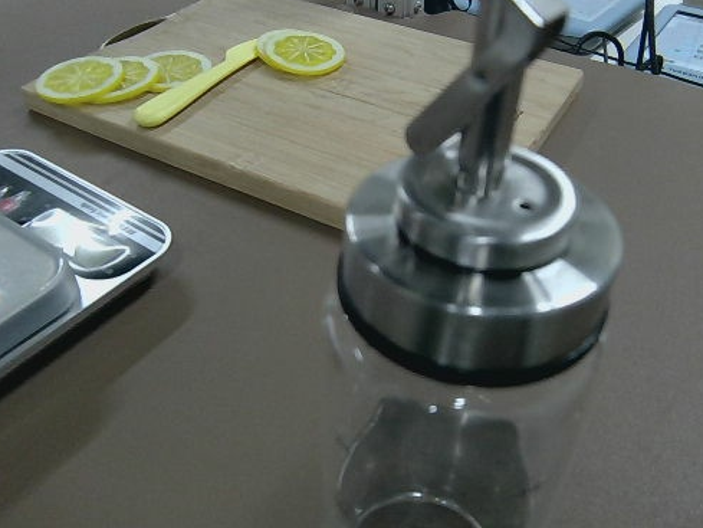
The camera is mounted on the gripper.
Let me know the depth of the point at (135, 89). Give it in cm. Round it. Spell it out.
forty-four centimetres

Compute the norm of the vector from the bottle at (472, 384) to the point at (288, 311). Give it in cm. Round it. Spell it out.
twenty-two centimetres

Need to know the nearer one: the point at (335, 22) or the bottle at (472, 384).
the bottle at (472, 384)

Find the depth of the point at (519, 193). Give it in cm. Round it. Spell it out.
eleven centimetres

Camera distance of the point at (679, 127)? Give it in cm. Round it. Spell it out.
forty-six centimetres

